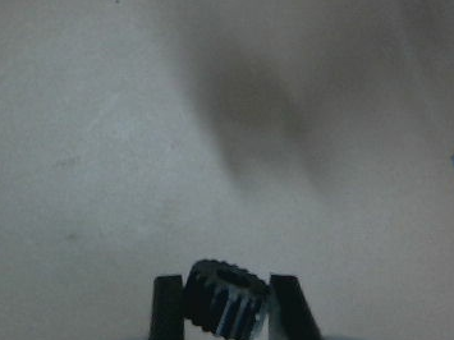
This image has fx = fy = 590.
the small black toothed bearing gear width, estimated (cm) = 2.1
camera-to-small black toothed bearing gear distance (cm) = 14.7
